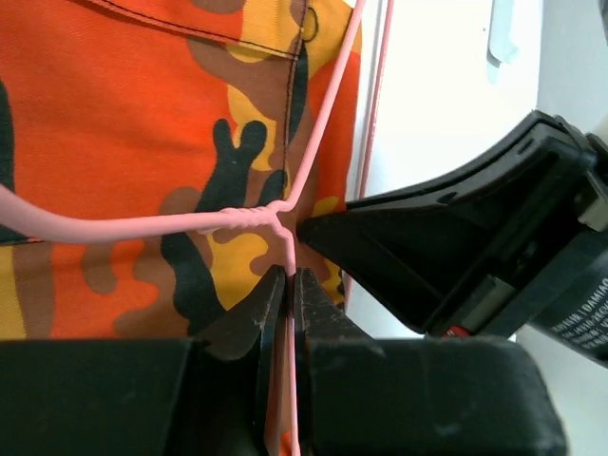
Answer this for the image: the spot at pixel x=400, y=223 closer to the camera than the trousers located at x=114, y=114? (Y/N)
N
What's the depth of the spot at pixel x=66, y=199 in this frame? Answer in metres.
0.125 metres from the camera.
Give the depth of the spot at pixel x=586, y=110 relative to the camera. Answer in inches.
The depth is 17.1 inches.
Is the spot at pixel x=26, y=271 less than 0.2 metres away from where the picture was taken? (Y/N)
Y
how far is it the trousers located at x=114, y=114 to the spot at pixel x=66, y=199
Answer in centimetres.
Close to 3.4 centimetres.
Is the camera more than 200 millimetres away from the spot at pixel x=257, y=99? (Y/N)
N
